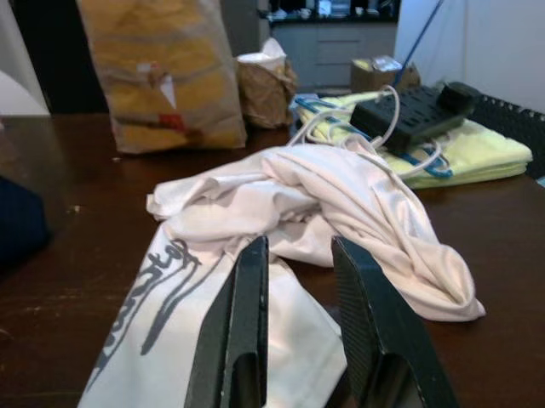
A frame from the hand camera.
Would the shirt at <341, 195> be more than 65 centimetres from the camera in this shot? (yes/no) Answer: No.
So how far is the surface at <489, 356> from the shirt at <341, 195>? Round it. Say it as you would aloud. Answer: Sixteen centimetres.
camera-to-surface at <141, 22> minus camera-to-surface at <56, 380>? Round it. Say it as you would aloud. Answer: Nineteen centimetres.
